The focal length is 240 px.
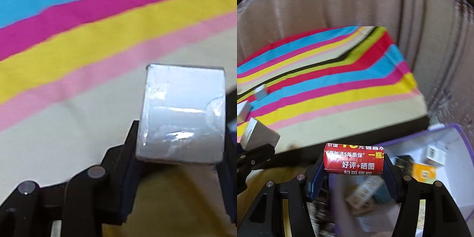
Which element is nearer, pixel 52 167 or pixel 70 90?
pixel 52 167

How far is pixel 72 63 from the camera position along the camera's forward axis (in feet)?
0.683

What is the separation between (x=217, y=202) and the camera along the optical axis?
163 mm

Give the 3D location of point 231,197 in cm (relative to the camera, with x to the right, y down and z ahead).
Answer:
(3.6, 2.8, 7.3)

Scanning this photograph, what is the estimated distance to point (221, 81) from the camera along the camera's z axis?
9.0 cm

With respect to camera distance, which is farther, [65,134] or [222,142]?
[65,134]

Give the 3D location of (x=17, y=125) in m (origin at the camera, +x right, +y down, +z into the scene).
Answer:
(-0.083, 0.009, 0.187)

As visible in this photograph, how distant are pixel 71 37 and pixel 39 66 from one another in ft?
0.139

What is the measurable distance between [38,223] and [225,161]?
71 mm

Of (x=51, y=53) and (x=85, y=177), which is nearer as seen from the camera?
(x=85, y=177)

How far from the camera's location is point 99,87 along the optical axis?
0.654 ft

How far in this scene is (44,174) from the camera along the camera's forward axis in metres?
0.173

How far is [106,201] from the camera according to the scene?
0.078 meters

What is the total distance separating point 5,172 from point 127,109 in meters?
0.113

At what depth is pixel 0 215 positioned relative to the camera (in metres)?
0.069

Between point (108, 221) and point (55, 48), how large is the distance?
17.7cm

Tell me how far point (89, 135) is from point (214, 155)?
115mm

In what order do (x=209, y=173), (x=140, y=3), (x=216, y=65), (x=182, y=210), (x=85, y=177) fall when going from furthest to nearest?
(x=140, y=3) > (x=216, y=65) > (x=209, y=173) > (x=182, y=210) > (x=85, y=177)

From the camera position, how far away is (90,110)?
0.192 m

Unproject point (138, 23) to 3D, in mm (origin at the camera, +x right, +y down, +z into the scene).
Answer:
(18, -94, 226)

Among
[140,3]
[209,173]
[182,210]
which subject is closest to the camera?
[182,210]

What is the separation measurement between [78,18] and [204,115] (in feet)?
0.615

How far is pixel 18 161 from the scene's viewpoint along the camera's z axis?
0.576ft
